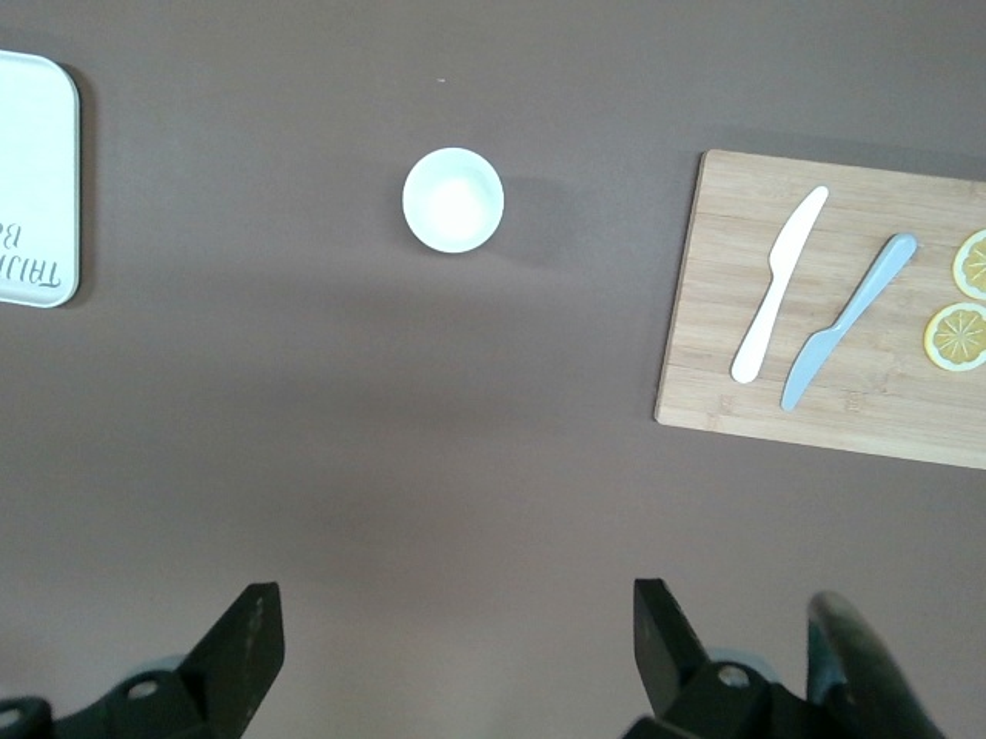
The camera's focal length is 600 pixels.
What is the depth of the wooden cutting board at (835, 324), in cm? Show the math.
Actual size ≈ 23.7 cm
Edge pixels: (820, 445), (856, 169)
Apparent size = √((856 − 820)² + (445 − 169)²) = 278 px
Distance = focal length × actual size / apparent size = 600 × 23.7 / 278 = 51.2 cm
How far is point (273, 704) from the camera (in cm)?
63.7
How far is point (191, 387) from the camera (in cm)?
57.4
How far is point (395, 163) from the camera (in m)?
0.523
